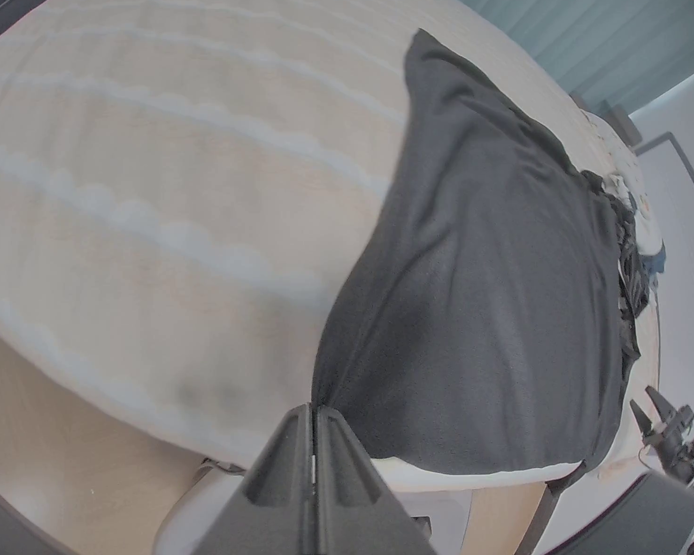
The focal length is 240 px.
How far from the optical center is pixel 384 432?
0.352 feet

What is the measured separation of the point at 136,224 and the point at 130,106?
0.287ft

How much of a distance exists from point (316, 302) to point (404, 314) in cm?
4.5

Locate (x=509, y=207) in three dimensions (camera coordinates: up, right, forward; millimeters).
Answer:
(57, 133, 178)

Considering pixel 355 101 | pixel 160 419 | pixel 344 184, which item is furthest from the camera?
pixel 355 101

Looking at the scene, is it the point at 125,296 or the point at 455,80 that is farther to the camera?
the point at 455,80

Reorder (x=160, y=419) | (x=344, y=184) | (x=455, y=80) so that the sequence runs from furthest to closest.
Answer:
(x=455, y=80)
(x=344, y=184)
(x=160, y=419)

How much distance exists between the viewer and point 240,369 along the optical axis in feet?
0.299

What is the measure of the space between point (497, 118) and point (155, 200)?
0.300 m

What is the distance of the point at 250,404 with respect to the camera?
0.295 ft

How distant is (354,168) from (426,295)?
0.267 ft

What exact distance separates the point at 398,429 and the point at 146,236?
0.500 ft

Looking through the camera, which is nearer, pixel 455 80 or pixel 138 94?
pixel 138 94

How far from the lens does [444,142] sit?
16.1cm

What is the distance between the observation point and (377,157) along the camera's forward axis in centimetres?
14.4

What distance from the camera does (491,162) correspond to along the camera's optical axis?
0.601 feet

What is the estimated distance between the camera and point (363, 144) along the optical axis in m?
0.143

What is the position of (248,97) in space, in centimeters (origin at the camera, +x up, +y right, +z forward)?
(11.2, -5.7, 12.2)

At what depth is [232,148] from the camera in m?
0.111

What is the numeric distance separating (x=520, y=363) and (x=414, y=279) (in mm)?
107

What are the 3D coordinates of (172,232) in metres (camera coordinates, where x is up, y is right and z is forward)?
(0.021, -0.078, 0.091)

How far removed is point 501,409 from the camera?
0.137m

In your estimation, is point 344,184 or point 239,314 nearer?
point 239,314
